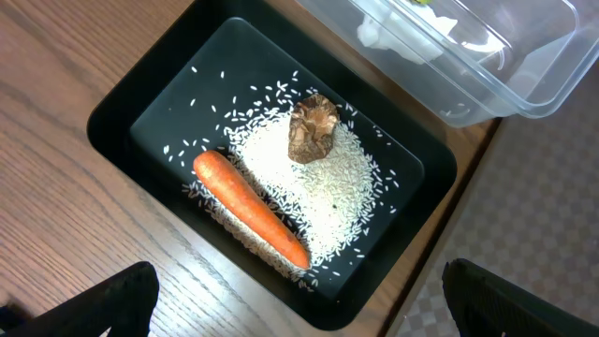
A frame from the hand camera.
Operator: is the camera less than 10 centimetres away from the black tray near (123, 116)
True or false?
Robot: false
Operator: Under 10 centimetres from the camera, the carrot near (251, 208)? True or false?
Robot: false
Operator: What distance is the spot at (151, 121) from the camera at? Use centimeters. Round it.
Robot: 28 centimetres
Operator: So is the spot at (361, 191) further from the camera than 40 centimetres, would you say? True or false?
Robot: false
